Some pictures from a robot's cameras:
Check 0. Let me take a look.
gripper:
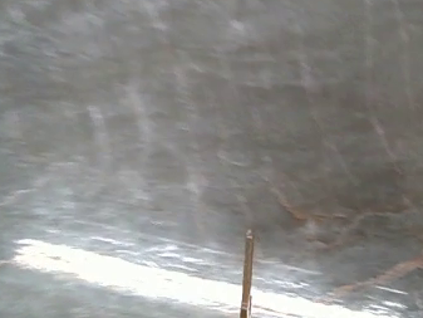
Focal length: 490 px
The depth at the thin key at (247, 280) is 14.4 cm.
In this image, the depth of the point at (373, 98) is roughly 13.0 cm.
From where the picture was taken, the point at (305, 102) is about 13.4 cm away.
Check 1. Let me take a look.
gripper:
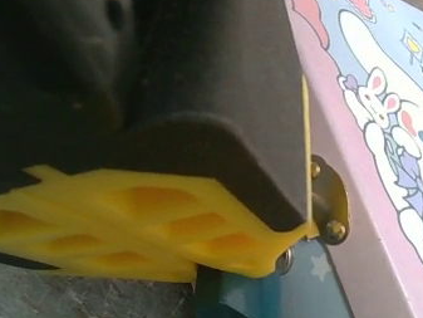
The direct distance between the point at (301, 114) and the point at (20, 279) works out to 11.3 cm.
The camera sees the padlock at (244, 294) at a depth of 9.3 cm.
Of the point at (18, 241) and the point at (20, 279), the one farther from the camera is the point at (20, 279).
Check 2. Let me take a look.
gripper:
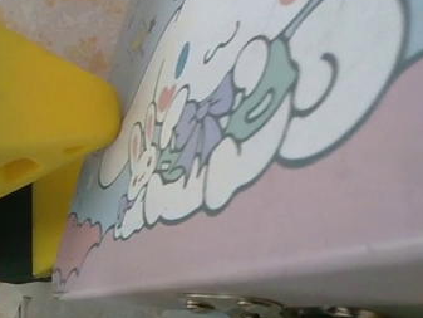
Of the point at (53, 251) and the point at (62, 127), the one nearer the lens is the point at (62, 127).
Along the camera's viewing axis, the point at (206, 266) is 6.2 cm out.
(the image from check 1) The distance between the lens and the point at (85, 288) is 15.6 cm.
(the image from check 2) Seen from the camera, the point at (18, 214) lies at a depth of 20.6 cm.
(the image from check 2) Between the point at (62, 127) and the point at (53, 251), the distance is 9.7 cm.
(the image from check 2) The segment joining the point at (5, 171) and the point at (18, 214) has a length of 9.2 cm.
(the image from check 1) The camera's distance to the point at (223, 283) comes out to 9.2 cm.
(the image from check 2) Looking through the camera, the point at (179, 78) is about 9.6 cm away.
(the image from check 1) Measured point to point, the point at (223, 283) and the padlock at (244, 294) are 0.5 cm apart.
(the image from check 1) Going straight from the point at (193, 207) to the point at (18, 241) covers 2.6 cm.
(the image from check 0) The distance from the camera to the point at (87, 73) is 14.5 cm.
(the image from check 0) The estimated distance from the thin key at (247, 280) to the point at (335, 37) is 7.3 cm.
